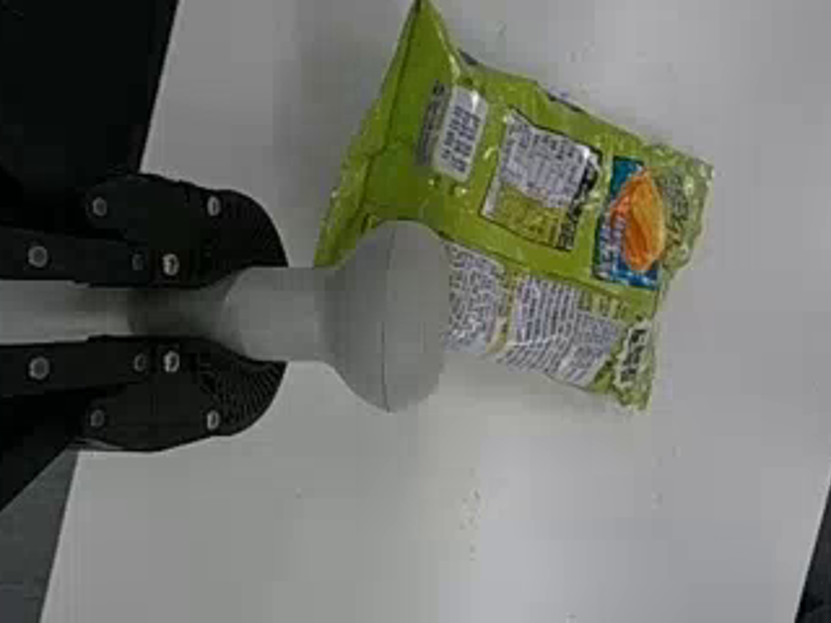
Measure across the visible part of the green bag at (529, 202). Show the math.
Actual size ~ 14.4 cm
Edges: (465, 350), (573, 105)
Size in the image = sqrt((573 - 465)**2 + (350 - 105)**2) = 268 px
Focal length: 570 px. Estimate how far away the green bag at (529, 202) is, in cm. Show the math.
Distance from the camera = focal length * actual size / size in the image = 570 * 14.4 / 268 = 30.6 cm
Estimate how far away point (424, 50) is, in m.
0.261
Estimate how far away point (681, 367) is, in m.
0.421
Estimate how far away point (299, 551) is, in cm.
31.4
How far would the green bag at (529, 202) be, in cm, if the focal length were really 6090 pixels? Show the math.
Distance from the camera = focal length * actual size / size in the image = 6090 * 14.4 / 268 = 327.2 cm
